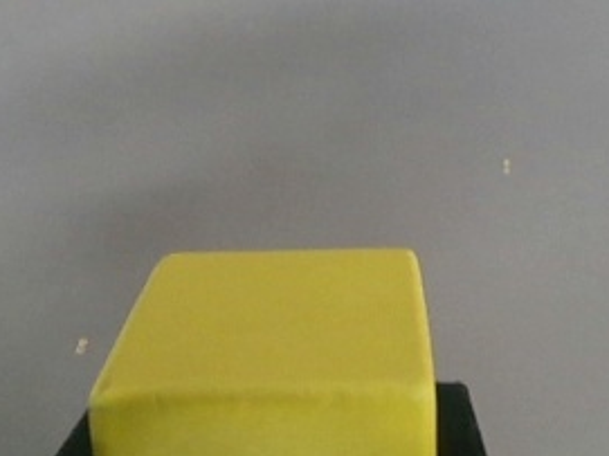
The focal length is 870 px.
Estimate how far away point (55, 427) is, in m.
0.48
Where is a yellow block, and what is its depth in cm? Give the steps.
Location: (266, 414)
Opposite edges: (95, 447), (434, 447)
Apparent span = 434 - 95 = 339 px
Real span ~ 4.8 cm
Distance from the camera = focal length * real span / apparent span = 870 * 4.8 / 339 = 12.3 cm
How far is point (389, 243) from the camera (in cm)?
45.7
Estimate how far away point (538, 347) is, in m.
0.47
